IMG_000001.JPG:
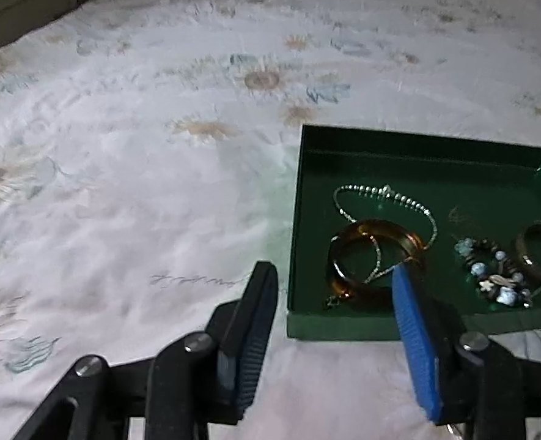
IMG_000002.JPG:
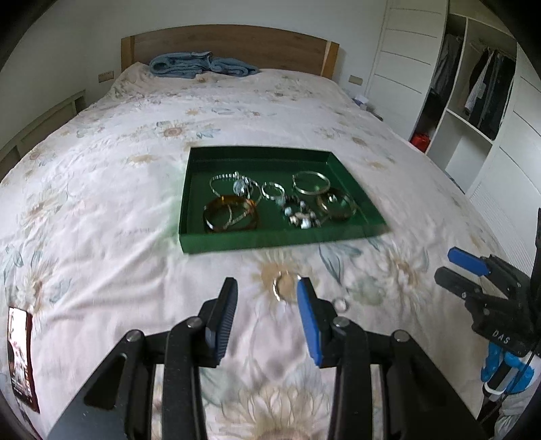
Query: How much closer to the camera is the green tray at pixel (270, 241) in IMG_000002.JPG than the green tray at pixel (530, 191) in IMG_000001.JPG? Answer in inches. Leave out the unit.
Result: 3.5
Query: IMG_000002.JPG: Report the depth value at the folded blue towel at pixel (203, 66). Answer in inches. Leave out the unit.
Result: 40.3
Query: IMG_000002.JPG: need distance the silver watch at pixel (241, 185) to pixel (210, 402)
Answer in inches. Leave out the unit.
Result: 11.7
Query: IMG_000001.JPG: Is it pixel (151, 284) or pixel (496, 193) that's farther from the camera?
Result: pixel (496, 193)
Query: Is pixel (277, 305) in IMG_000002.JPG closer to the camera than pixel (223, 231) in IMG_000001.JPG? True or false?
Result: true
